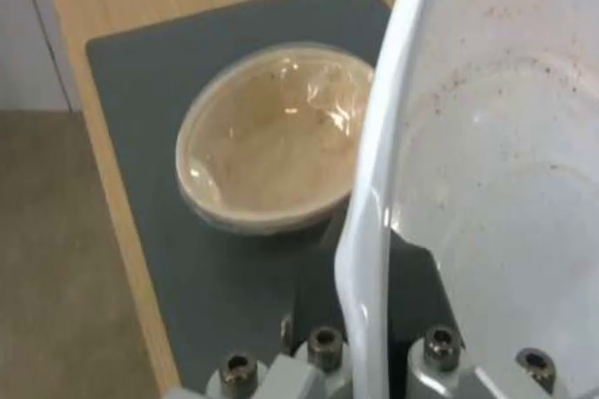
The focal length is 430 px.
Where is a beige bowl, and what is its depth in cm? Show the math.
Pixel: (268, 138)
Opposite edges: (251, 233), (286, 44)
Size in pixels = √((286 − 251)² + (233 − 44)²) = 192 px
Actual size ≈ 17.1 cm
Depth = focal length × actual size / size in pixels = 430 × 17.1 / 192 = 38.3 cm
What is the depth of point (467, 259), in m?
0.167
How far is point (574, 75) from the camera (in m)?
0.170
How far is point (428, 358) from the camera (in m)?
0.092
